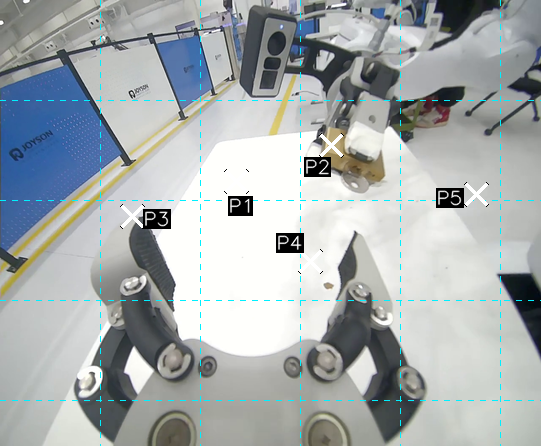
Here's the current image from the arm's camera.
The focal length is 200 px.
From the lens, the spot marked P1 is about 21.3 in away.
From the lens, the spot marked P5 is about 47.0 in away.
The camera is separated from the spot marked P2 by 5.3 in.
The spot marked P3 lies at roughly 64.2 in from the camera.
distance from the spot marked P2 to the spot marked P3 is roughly 72.3 in
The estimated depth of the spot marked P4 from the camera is 13.2 in.
